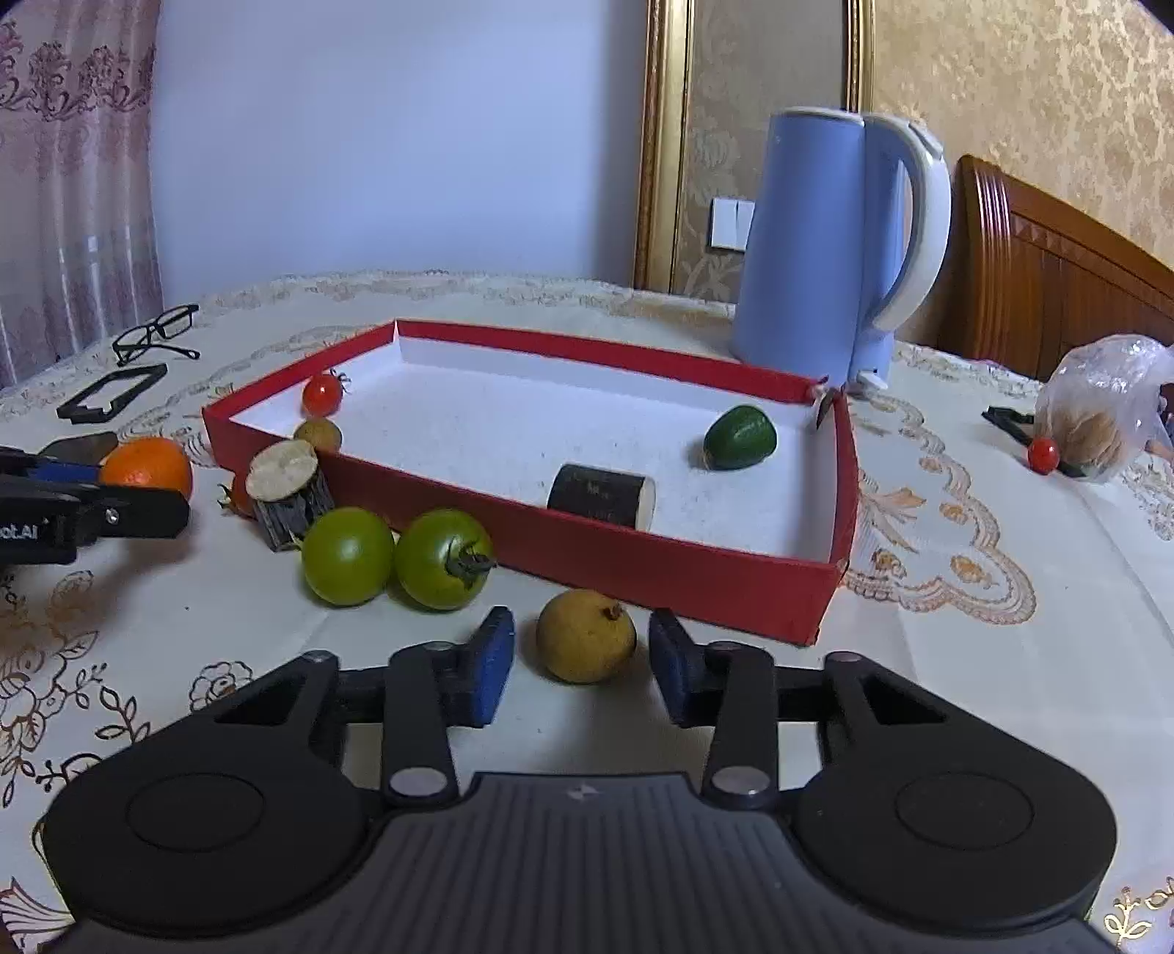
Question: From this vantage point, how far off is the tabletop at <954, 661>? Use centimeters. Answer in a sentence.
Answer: The camera sees the tabletop at <954, 661> at a depth of 16.3 centimeters.

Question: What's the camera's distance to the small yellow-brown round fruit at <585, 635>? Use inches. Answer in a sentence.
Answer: The camera is separated from the small yellow-brown round fruit at <585, 635> by 5.7 inches.

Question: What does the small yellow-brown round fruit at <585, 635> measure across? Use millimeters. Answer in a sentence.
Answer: The span of the small yellow-brown round fruit at <585, 635> from edge to edge is 29 millimeters.

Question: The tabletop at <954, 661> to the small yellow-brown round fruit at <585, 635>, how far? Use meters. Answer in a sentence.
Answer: The small yellow-brown round fruit at <585, 635> lies at a distance from the tabletop at <954, 661> of about 0.141 meters.

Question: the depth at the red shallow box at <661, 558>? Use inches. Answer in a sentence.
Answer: The red shallow box at <661, 558> has a depth from the camera of 6.8 inches.

